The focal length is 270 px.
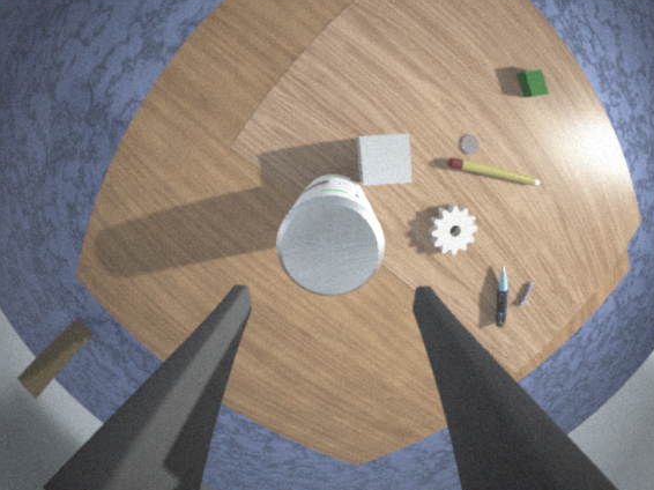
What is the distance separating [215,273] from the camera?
1.005 feet

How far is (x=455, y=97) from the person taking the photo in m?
0.221

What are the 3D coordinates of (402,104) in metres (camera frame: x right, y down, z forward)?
(0.074, -0.138, 0.229)

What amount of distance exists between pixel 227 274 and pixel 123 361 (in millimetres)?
1993

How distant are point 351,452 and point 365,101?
2.114 feet

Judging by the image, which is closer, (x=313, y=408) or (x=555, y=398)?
(x=313, y=408)

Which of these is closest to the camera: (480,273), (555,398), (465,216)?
(465,216)

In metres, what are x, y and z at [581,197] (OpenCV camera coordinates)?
(0.352, -0.068, 0.243)

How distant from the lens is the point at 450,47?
7.90 inches

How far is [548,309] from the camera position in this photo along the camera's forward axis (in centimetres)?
30.9

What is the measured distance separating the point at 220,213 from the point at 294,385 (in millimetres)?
281

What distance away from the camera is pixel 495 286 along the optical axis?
0.297 metres

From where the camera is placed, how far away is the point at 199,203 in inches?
10.83

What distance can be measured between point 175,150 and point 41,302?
2.726 meters

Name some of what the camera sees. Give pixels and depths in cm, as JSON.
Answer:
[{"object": "gear", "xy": [460, 230], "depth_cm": 26.1}, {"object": "coin", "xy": [469, 143], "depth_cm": 23.6}, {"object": "hex key", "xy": [526, 295], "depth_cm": 29.3}, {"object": "marker", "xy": [502, 301], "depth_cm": 28.8}, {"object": "block", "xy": [384, 158], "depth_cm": 21.1}, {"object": "can", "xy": [331, 238], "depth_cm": 15.3}]

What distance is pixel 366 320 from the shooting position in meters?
0.321

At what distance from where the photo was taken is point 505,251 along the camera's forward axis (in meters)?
0.279

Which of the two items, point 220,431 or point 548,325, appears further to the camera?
point 220,431
